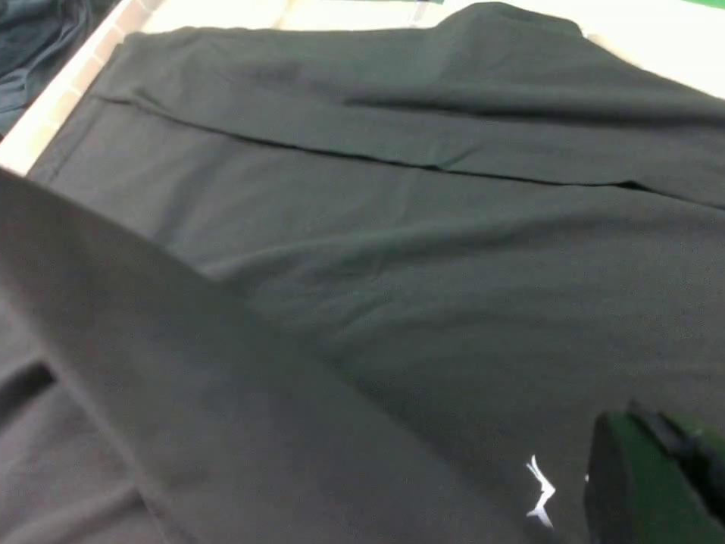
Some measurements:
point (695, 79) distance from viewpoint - 47 cm
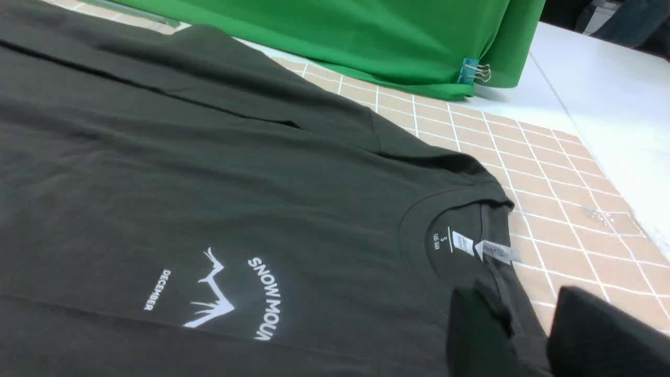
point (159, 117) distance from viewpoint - 41 cm
